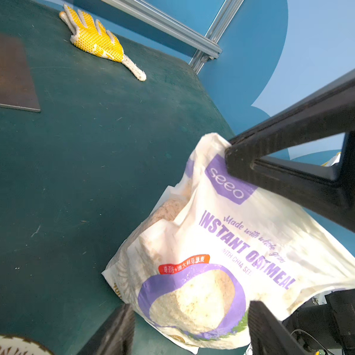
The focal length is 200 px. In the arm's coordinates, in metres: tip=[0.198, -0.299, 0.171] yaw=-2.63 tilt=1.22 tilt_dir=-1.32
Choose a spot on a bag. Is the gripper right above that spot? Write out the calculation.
Bag: at (219, 260)
Where the gripper would land: (98, 332)
Gap right in the picture ≈ 0.028 m
Gap up in the picture ≈ 0.028 m
Picture right, in the arm's axes = (cos(yaw), sin(yaw)) = (cos(-2.63), sin(-2.63)) = (-0.872, -0.490)
Picture up, in the arm's axes = (-sin(yaw), cos(yaw)) = (0.490, -0.872)
Move = gap right × picture right + gap up × picture up = 0.028 × (-0.872, -0.490) + 0.028 × (0.490, -0.872) = (-0.011, -0.038) m
New position = tip + move = (0.198, -0.299) + (-0.011, -0.038) = (0.187, -0.337) m
Distance to move = √((-0.011)² + (-0.038)²) = 0.040 m
Lined up (within 0.02 m)? 0.040 ≥ 0.02, so no
